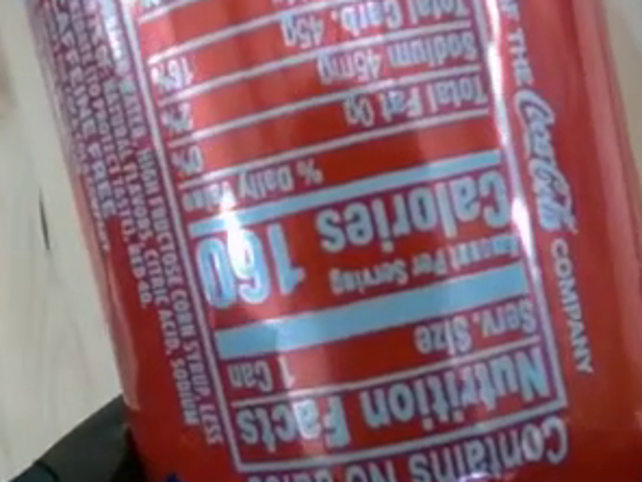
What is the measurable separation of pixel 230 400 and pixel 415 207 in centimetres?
2.8

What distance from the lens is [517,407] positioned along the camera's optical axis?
7.2 centimetres

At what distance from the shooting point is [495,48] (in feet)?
0.244

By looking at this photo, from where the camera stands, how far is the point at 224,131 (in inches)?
2.89

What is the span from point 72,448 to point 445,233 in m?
0.047

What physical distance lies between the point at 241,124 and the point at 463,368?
0.033m

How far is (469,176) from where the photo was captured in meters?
0.073

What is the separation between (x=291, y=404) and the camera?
72 mm

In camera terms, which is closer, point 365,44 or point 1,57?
point 365,44

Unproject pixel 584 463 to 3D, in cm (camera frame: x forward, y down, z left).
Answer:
(7.4, 2.4, -2.8)

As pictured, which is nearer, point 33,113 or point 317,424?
point 317,424

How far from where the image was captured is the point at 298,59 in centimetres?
7.2

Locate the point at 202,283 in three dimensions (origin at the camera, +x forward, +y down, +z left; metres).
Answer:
(0.075, 0.005, 0.013)

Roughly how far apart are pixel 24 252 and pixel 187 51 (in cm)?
29.1

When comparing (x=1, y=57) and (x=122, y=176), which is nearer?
(x=122, y=176)

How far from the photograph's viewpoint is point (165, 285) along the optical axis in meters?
0.077

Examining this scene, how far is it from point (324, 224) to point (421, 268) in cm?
1.1

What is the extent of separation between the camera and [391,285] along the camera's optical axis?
71 mm

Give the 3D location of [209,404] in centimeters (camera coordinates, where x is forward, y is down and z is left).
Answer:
(7.5, 1.8, 1.2)

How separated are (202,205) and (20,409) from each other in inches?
10.74

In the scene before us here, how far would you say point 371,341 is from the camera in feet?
0.233
